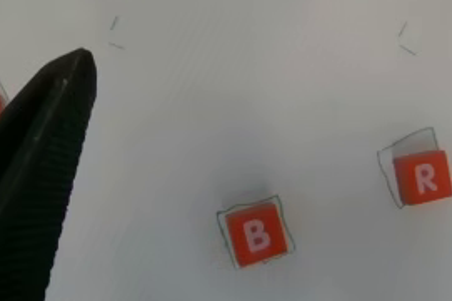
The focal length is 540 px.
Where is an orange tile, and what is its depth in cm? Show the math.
Pixel: (422, 171)
Endpoints: (397, 183), (449, 172)
Apparent size = sqrt((449 - 397)^2 + (183 - 172)^2) = 53 px
True size: about 3.3 cm
Distance = focal length * true size / apparent size = 540 * 3.3 / 53 = 33.6 cm
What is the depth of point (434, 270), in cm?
34.7
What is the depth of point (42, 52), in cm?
31.4
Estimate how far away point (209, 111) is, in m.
0.329
